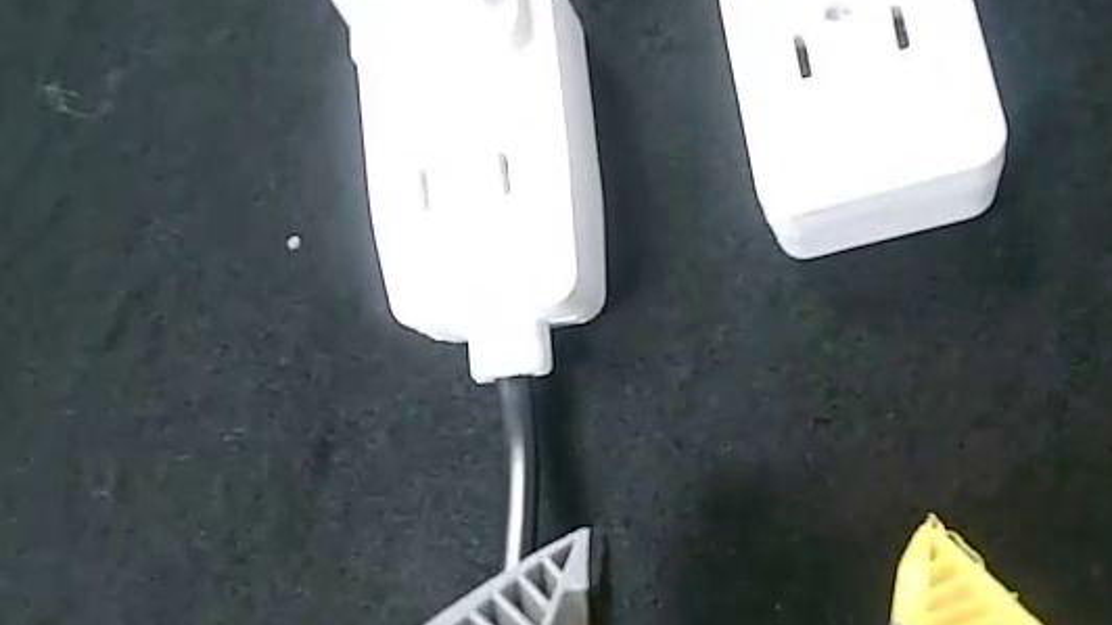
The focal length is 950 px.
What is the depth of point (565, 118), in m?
0.13
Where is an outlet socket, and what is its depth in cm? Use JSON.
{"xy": [860, 82], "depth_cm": 11.6}
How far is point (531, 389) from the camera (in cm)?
14.2
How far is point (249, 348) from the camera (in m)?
0.15
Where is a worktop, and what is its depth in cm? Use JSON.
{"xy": [168, 448], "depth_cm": 15.7}
